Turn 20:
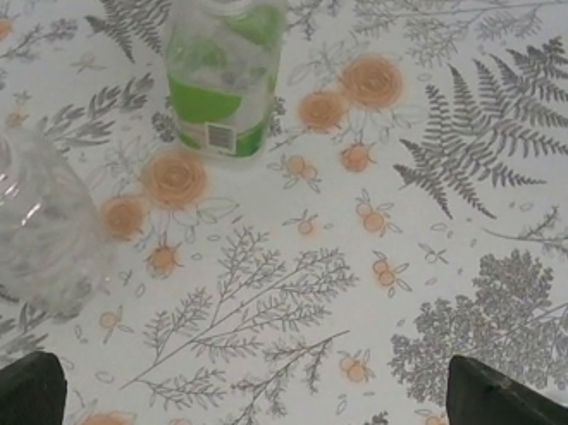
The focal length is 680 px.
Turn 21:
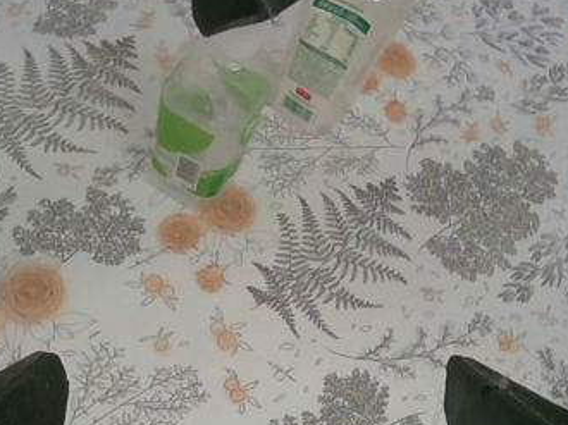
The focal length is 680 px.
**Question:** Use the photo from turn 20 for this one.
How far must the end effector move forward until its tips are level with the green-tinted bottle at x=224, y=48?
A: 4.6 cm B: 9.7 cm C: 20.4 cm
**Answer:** C

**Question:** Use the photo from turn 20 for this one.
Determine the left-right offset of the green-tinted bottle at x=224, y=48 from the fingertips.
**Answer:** left by 1.4 cm

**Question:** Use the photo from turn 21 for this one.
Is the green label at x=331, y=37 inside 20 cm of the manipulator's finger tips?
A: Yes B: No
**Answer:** B

